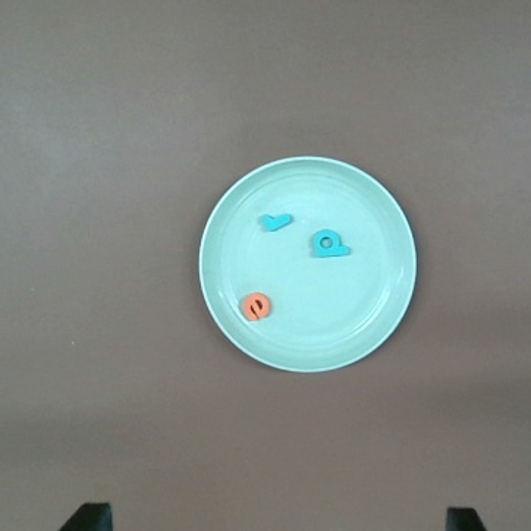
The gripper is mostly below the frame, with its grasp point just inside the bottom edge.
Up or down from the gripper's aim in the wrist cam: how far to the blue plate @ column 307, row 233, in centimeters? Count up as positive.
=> 9.0
